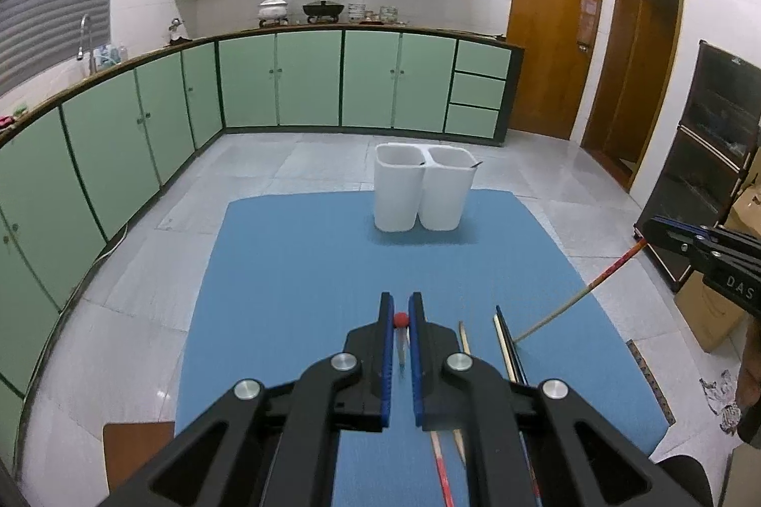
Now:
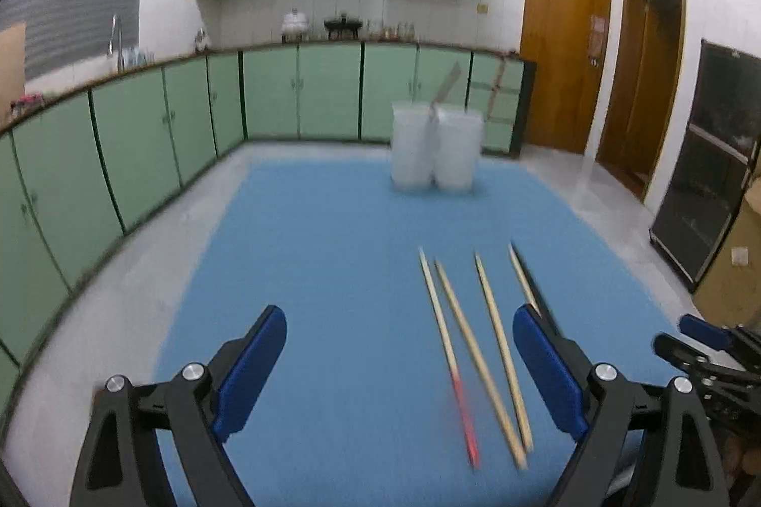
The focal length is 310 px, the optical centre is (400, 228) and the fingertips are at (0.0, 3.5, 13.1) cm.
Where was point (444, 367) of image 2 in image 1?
[430, 451]
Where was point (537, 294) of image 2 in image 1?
[517, 368]
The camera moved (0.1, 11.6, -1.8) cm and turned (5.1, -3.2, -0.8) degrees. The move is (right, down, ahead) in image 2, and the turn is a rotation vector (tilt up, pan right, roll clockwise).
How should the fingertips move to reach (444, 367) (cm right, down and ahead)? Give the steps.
In image 1: (430, 451)
Lens distortion: too large to triangulate
Estimated depth ≈ 23.3 cm
Right of the camera ≈ 3.6 cm
Down from the camera ≈ 11.4 cm
Offset = (right, down, depth) − fingertips = (3.6, 11.4, 23.3) − (0.0, 3.5, 13.1) = (3.6, 7.9, 10.2) cm
Would the fingertips close on that exact spot? no
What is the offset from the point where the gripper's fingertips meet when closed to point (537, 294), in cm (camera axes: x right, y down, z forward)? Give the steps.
In image 1: (517, 368)
Lens distortion: too large to triangulate
Estimated depth ≈ 30.7 cm
Right of the camera ≈ 14.9 cm
Down from the camera ≈ 7.2 cm
Offset = (right, down, depth) − fingertips = (14.9, 7.2, 30.7) − (0.0, 3.5, 13.1) = (14.9, 3.7, 17.6) cm
Would the fingertips close on that exact spot? no
